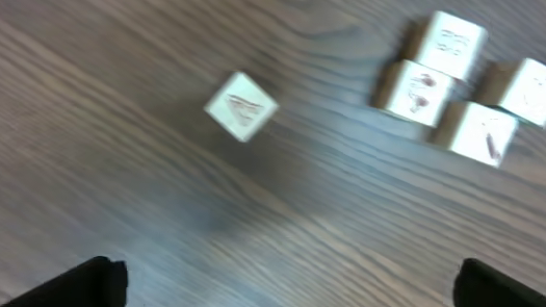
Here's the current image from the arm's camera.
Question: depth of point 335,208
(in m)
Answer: About 0.236 metres.

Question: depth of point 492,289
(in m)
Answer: About 0.078 metres.

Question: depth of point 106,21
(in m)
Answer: About 0.219 metres.

